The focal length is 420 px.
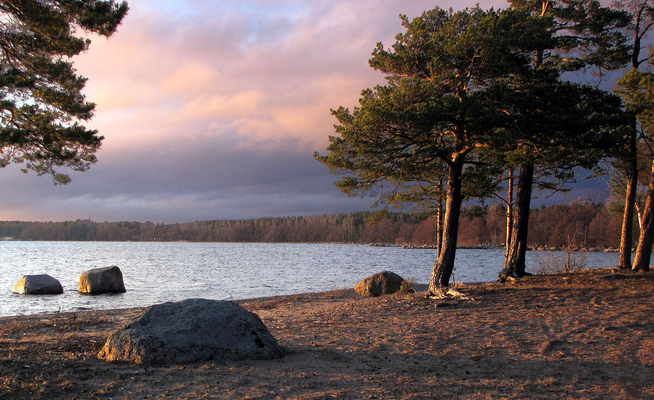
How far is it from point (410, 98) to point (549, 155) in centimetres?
430

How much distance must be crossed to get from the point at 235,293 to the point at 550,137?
16903 mm

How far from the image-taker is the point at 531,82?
12.2 meters

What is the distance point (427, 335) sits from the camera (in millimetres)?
8219

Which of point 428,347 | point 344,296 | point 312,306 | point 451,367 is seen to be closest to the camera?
point 451,367

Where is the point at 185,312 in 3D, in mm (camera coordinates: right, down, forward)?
(-2274, 1807, 6738)

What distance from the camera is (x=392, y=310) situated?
11312 millimetres

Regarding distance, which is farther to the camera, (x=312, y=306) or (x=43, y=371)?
(x=312, y=306)

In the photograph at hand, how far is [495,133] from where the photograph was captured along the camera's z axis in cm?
1188

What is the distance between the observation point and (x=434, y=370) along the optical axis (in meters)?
5.97

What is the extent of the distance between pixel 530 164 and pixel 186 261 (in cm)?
4732

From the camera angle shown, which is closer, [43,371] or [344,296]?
[43,371]

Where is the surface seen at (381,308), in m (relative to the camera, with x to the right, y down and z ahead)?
(1.54, 3.04, 11.84)

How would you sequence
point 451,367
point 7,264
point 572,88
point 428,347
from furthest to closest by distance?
point 7,264
point 572,88
point 428,347
point 451,367

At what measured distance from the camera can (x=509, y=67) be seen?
466 inches

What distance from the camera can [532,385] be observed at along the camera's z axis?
5332 mm

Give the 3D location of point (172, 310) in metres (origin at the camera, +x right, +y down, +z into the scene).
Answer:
(-2.52, 1.79, 6.86)

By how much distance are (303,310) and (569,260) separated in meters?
13.0

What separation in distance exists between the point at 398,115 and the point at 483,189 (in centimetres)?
826

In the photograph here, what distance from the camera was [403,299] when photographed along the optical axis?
13023 mm

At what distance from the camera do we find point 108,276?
2236 centimetres

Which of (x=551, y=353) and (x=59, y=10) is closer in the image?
(x=551, y=353)

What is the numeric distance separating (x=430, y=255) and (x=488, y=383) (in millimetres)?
64060
